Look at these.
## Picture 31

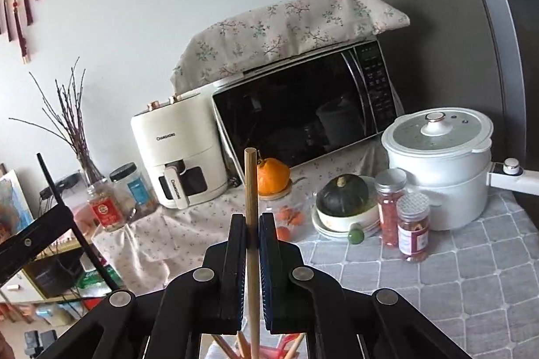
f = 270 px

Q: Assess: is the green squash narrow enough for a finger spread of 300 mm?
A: Yes.
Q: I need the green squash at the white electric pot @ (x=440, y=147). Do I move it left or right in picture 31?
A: Right.
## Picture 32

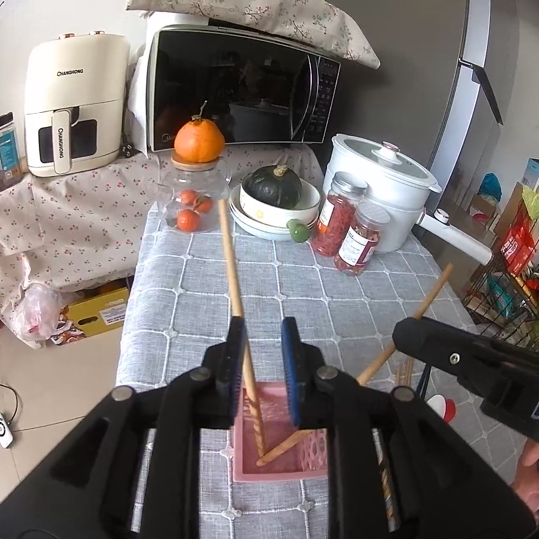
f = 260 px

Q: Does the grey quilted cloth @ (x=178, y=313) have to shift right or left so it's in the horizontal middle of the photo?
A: Right.
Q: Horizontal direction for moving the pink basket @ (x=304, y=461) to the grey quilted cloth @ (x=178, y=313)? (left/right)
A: Left.
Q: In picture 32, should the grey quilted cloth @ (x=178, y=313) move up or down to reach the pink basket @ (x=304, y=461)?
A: Down.
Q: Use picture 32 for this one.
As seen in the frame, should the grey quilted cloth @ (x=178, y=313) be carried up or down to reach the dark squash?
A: Up.
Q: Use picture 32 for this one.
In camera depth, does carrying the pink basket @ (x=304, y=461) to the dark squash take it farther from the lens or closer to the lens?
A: Farther.
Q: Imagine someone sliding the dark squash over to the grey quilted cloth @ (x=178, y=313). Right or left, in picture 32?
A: Left.
